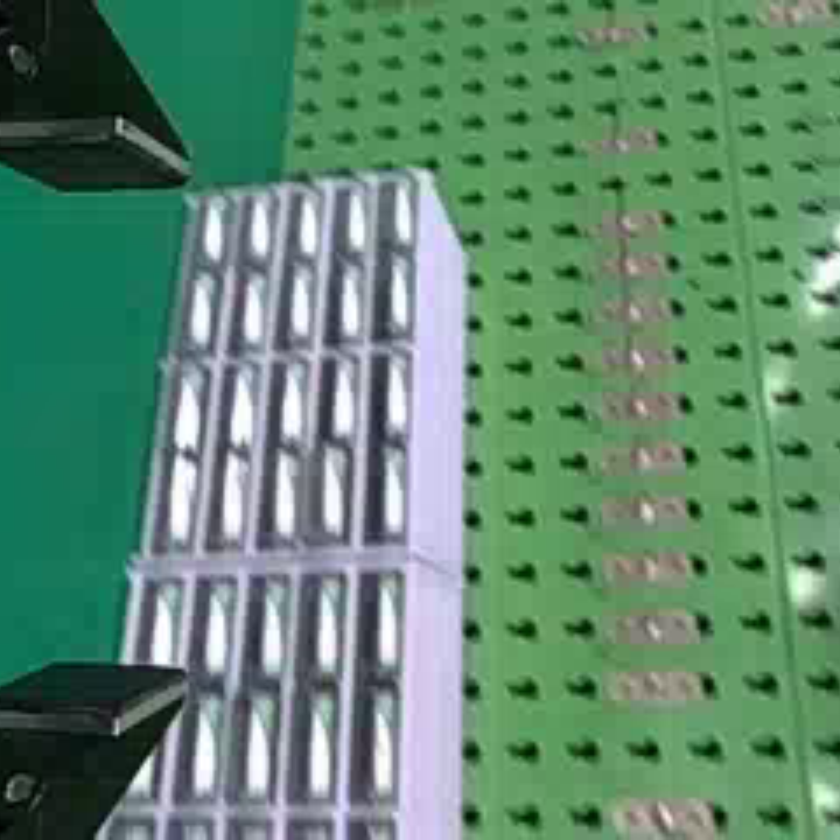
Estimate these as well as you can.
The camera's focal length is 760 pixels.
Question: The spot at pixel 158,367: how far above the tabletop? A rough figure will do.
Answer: 160 mm

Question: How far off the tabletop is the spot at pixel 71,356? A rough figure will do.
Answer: 249 mm

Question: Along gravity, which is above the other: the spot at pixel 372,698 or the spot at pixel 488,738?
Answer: the spot at pixel 372,698

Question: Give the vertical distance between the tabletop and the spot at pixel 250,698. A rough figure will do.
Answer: 156 mm

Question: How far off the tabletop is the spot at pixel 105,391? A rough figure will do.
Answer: 210 mm

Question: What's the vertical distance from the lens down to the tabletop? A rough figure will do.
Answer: 676 mm

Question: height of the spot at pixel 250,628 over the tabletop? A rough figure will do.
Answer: 155 mm

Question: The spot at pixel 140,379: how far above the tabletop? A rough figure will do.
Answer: 176 mm

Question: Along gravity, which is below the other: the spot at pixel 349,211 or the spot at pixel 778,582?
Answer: the spot at pixel 778,582

